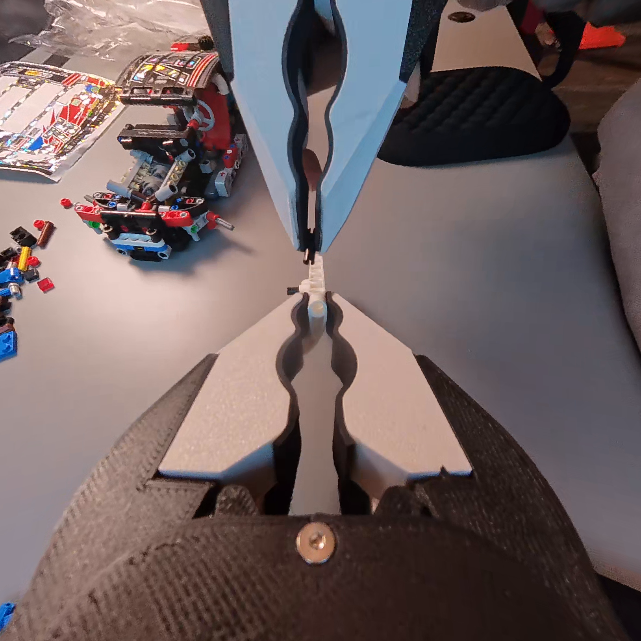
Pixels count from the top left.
Operator: What is the direct line distance between pixel column 128, row 141 and pixel column 295, row 324?
[1] 65.9 cm [2] 38.2 cm [3] 22.2 cm
Robot: 3
Operator: Depth estimate for pixel column 549, row 297, please.
[1] 5.3 cm [2] 41.6 cm [3] 20.9 cm [4] 10.5 cm
Robot: 3
Operator: Guess how far pixel column 295, row 324 is from the lens.
[1] 11.0 cm [2] 16.6 cm [3] 4.9 cm [4] 7.4 cm
Robot: 1
Operator: How far would I have to move to get from pixel column 379, row 458 to pixel column 162, row 330 in a straight line?
[1] 18.5 cm [2] 39.0 cm
Robot: 1
Operator: Can you tell how far pixel column 221, row 302 is from the camera?
[1] 46.4 cm [2] 99.0 cm [3] 10.2 cm [4] 21.8 cm
Robot: 4
Operator: how far away is pixel column 424, row 545 from pixel column 549, row 297
[1] 38.7 cm [2] 21.4 cm
Robot: 2
Operator: Checking: how far is pixel column 162, row 330 from my camera right now?
[1] 10.5 cm [2] 2.7 cm [3] 5.3 cm [4] 20.8 cm
Robot: 4
